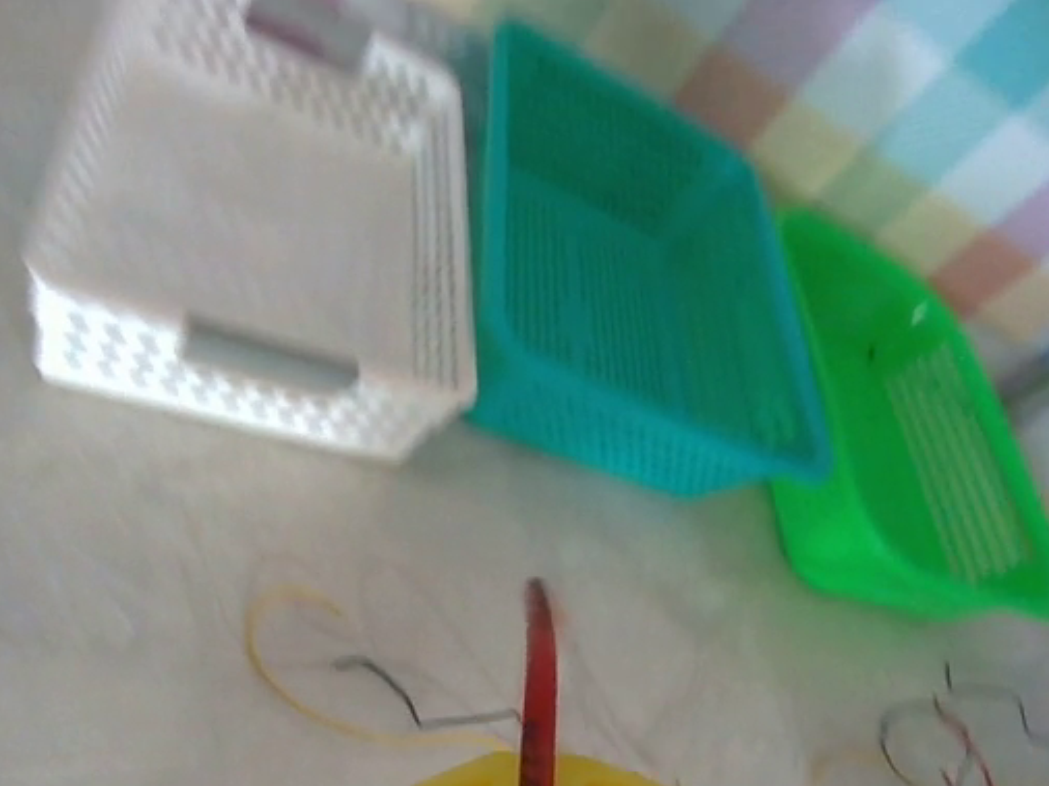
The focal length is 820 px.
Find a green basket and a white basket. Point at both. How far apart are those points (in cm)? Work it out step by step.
Green basket: at (927, 521), depth ≈ 74.9 cm
White basket: at (249, 239), depth ≈ 50.1 cm
Gap in the image plane ≈ 57.1 cm
Depth gap = 74.9 - 50.1 = 24.8 cm
Total distance = √(gap in the image plane² + depth gap²) = √(57.1² + 24.8²) = 62.3 cm
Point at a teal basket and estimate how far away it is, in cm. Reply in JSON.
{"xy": [647, 355], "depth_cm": 65.9}
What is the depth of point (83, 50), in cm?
51.1
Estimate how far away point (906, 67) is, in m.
0.650
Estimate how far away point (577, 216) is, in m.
0.706
